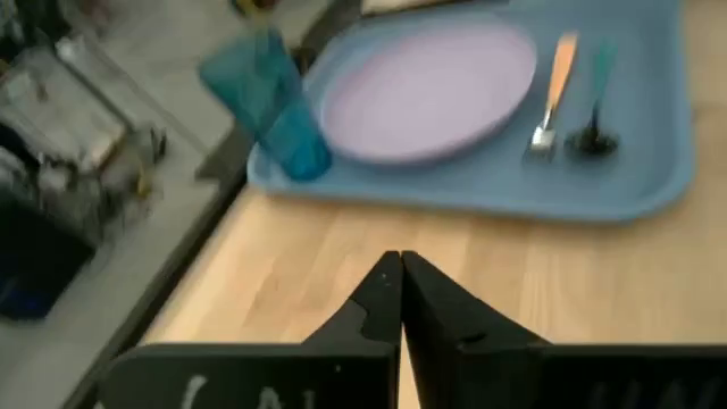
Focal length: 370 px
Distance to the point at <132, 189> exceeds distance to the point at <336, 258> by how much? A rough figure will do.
About 2059mm.

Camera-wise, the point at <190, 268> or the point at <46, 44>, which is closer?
The point at <190, 268>.

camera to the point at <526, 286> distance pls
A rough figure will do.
About 270mm.

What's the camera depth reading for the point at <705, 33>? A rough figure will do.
About 358mm.

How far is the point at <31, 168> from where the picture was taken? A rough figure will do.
About 2565mm.

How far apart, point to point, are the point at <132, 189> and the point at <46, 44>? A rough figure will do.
About 1046mm.

